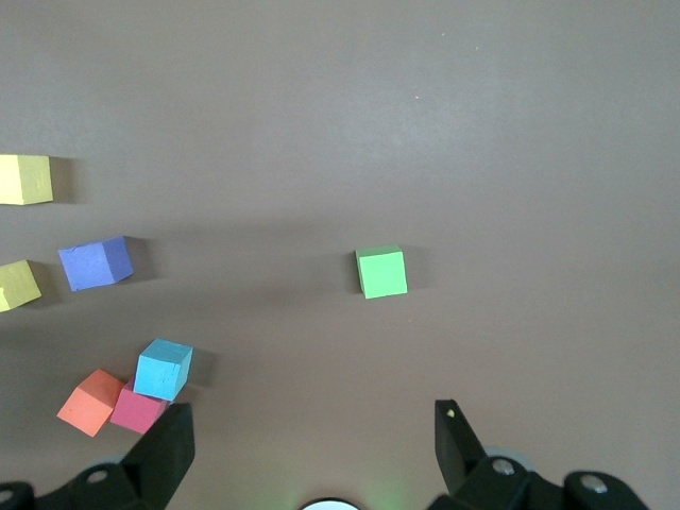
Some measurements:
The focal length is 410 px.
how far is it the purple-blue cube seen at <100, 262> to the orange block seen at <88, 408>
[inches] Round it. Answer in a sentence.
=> The estimated distance from the orange block seen at <88, 408> to the purple-blue cube seen at <100, 262> is 9 inches.
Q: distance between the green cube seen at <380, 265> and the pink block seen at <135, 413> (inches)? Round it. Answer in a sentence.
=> In the real scene, the green cube seen at <380, 265> and the pink block seen at <135, 413> are separated by 17 inches, point to point.
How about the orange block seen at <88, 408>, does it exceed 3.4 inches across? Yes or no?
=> No
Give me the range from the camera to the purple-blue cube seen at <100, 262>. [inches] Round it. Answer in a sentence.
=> The range from the camera to the purple-blue cube seen at <100, 262> is 22 inches.
